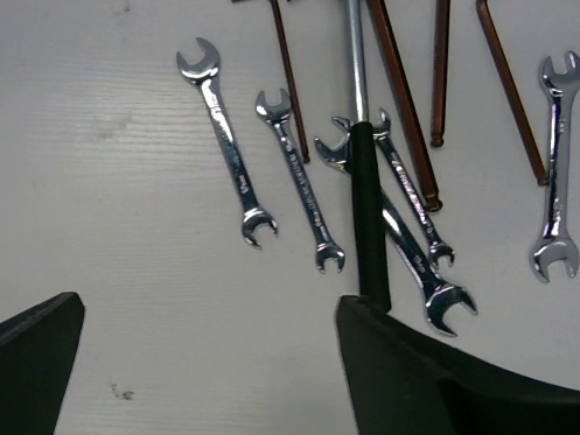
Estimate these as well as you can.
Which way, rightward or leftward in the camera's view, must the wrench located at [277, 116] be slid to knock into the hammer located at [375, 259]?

Rightward

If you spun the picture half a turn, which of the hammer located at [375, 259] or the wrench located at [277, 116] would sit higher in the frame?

The hammer

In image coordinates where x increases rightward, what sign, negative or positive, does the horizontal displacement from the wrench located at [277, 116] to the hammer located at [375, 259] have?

Positive

